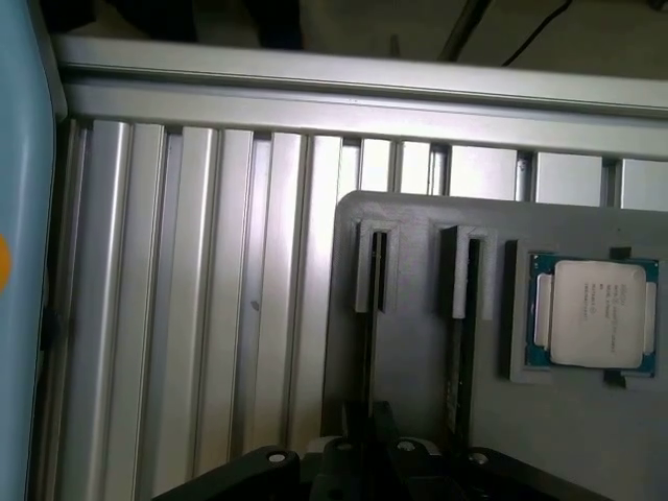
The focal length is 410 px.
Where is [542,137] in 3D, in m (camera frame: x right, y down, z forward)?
(0.094, -0.053, 0.184)

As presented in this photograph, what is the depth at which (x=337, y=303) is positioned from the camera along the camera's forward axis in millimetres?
175

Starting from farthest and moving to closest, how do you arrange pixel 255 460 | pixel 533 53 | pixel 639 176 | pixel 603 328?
pixel 533 53
pixel 639 176
pixel 603 328
pixel 255 460

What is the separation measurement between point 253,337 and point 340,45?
3.365 feet

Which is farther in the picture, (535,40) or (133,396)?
(535,40)

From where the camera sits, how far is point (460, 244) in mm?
151

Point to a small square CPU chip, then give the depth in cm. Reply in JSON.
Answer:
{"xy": [595, 314], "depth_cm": 16.0}

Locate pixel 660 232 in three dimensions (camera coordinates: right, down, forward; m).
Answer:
(0.140, -0.010, 0.174)

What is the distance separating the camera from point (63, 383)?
0.587ft

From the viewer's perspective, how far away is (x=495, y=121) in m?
0.184

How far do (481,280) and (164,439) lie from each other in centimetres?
15.0

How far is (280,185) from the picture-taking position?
0.183 m

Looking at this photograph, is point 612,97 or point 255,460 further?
point 612,97

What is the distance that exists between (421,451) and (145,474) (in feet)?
0.449

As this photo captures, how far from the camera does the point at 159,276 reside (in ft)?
0.599

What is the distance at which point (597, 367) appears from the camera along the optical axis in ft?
0.530

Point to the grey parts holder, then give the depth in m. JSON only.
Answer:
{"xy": [418, 271], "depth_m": 0.174}

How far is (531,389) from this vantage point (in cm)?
17.3

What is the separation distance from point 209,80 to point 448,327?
5.96 inches
